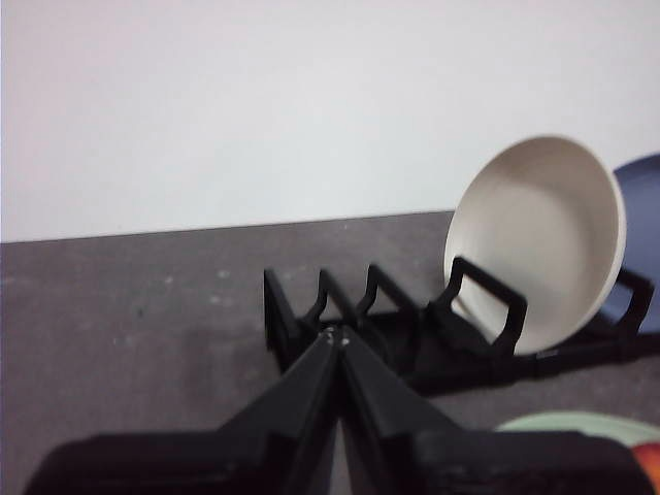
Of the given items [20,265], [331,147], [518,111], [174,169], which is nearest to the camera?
[20,265]

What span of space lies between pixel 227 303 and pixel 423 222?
1.387ft

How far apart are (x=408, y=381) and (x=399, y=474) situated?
1.057ft

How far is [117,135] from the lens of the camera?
2.254ft

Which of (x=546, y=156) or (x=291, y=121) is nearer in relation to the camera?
(x=546, y=156)

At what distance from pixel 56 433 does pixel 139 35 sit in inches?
21.12

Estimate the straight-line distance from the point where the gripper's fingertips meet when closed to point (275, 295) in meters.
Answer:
0.256

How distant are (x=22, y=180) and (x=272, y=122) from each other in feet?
1.215

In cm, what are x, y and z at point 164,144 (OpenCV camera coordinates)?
(-26.2, -15.6, 71.1)

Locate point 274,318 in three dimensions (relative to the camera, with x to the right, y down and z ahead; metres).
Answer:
(-0.054, 0.060, 0.399)

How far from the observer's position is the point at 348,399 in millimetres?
104

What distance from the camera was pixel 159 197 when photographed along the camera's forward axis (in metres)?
0.735

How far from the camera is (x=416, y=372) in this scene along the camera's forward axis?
379 mm

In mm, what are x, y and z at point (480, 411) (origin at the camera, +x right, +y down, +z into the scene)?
(110, 127, 365)

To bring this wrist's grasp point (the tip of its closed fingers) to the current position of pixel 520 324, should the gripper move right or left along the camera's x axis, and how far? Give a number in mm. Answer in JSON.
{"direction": "right", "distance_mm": 150}

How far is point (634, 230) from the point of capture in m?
0.497

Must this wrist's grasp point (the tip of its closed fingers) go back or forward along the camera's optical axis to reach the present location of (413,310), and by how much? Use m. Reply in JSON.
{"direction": "forward", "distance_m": 0.234}

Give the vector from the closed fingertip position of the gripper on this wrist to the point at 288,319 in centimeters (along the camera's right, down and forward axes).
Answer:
(-3.6, 2.5, 20.9)

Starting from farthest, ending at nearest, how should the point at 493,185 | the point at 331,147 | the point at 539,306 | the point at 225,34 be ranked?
the point at 331,147 > the point at 225,34 > the point at 493,185 > the point at 539,306

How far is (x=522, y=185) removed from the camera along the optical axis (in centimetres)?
45.5

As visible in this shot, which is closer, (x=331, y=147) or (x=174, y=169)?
(x=174, y=169)

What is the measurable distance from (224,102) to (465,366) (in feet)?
1.747

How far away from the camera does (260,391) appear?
0.382 metres

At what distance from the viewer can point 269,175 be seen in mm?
777

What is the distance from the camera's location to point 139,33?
0.649 m

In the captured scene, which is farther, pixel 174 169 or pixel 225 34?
pixel 174 169

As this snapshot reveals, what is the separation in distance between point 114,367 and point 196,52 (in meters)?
0.472
